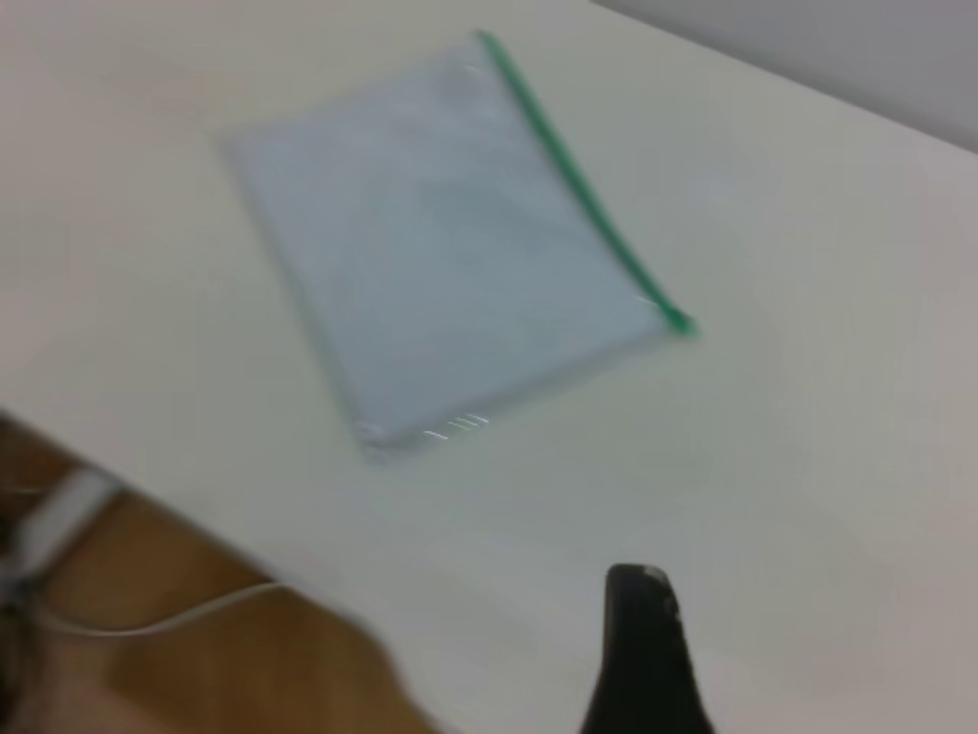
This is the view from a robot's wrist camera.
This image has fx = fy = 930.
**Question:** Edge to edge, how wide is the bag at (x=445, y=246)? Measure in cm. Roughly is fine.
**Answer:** 24 centimeters

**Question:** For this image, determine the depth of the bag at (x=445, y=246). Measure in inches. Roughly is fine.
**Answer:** 26 inches

